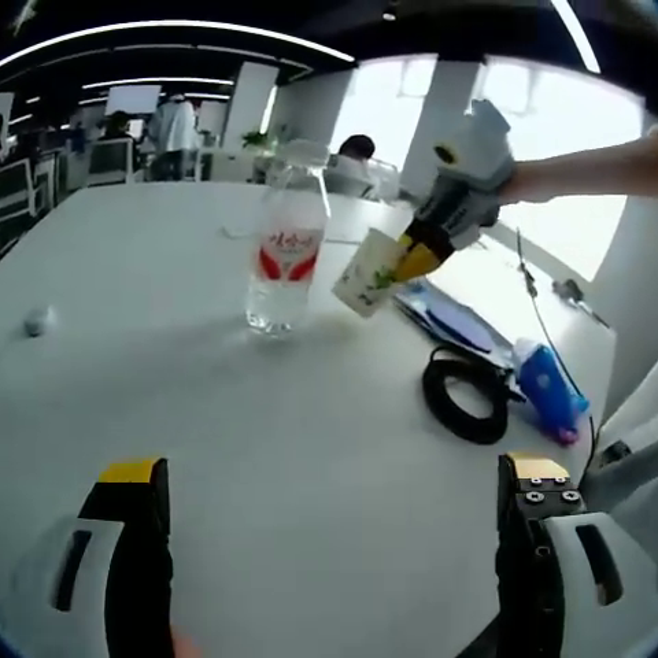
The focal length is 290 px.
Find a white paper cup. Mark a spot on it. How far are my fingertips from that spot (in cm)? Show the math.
Where the fingertips would meet: pixel (318, 450), depth: about 12.4 cm
White paper cup: pixel (365, 284), depth: about 28.8 cm
Forward = object depth - fingertip depth = 28.8 - 12.4 = 16.4 cm
Right of the fingertips: about 4.4 cm
Down from the fingertips: about -10.4 cm
Distance = sqrt(forward^2 + right^2 + down^2) = sqrt(16.4^2 + 4.4^2 + (-10.4)^2) = 19.9 cm
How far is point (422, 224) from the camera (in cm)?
26.4
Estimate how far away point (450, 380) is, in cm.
29.0
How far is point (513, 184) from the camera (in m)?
0.21
